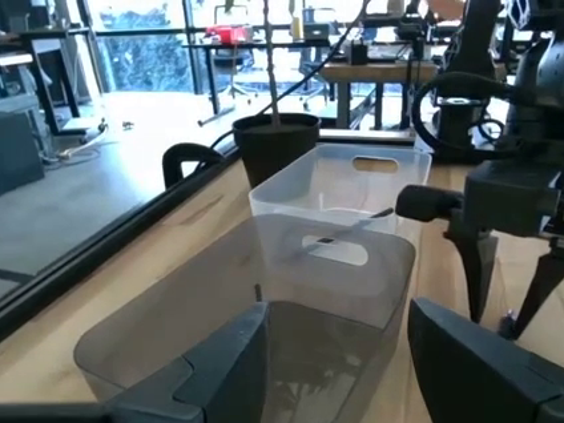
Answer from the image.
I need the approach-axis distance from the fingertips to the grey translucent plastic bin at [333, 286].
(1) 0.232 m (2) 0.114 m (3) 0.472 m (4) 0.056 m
(1)
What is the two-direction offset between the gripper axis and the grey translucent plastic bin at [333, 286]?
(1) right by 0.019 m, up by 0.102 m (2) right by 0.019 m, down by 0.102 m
(2)
